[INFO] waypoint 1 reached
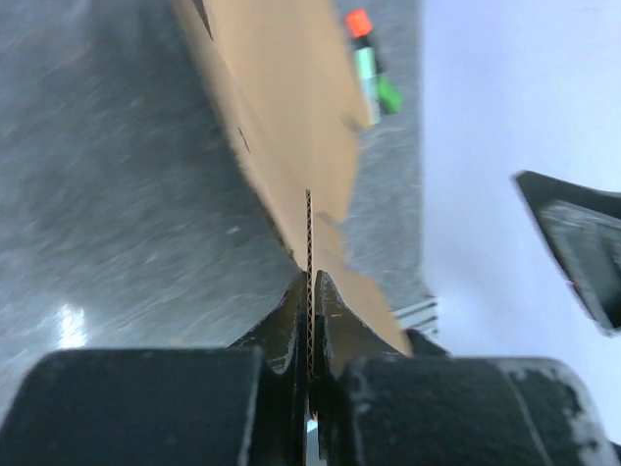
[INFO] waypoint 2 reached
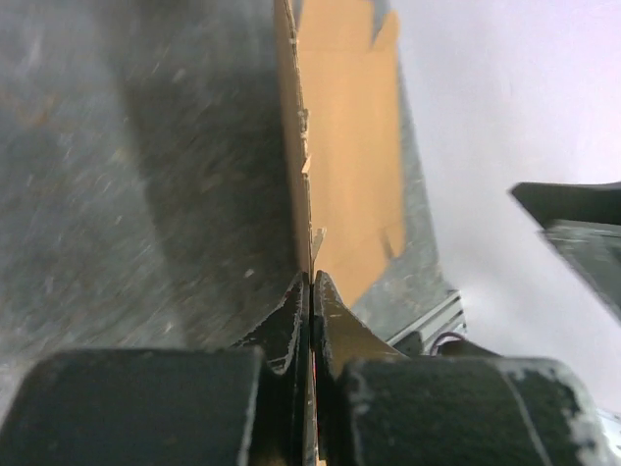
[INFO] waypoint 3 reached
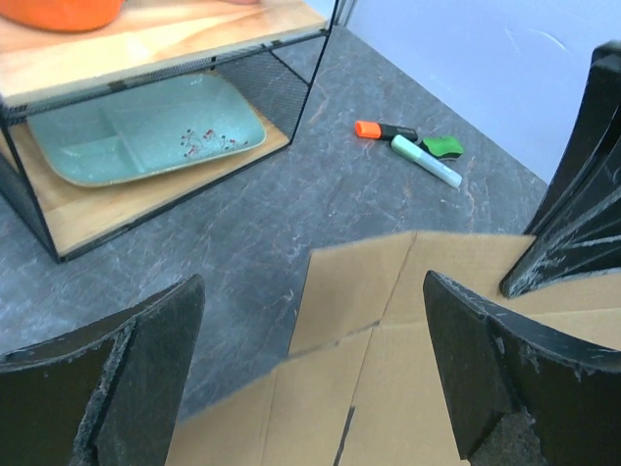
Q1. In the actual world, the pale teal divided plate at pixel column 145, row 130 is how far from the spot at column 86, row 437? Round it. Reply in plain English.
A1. distance from the pale teal divided plate at pixel column 145, row 130 to the spot at column 86, row 437 is roughly 39cm

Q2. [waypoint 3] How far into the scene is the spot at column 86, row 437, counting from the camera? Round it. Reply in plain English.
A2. The range from the camera to the spot at column 86, row 437 is 8cm.

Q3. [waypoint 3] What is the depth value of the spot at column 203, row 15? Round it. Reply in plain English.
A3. Measured from the camera, the spot at column 203, row 15 is 32cm away.

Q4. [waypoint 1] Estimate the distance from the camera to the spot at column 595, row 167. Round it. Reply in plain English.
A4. The z-distance from the camera to the spot at column 595, row 167 is 62cm.

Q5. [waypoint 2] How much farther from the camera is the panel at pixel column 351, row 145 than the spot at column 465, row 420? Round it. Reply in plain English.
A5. Along the optical axis, the panel at pixel column 351, row 145 is offset behind the spot at column 465, row 420 by 53cm.

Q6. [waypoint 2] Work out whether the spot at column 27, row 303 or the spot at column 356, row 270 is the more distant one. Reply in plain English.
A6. Comparing the spot at column 356, row 270 and the spot at column 27, row 303, the more distant object is the spot at column 356, row 270.

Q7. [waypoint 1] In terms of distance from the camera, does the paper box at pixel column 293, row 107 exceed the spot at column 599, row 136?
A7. no

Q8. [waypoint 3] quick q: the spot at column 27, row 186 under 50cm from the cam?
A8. yes

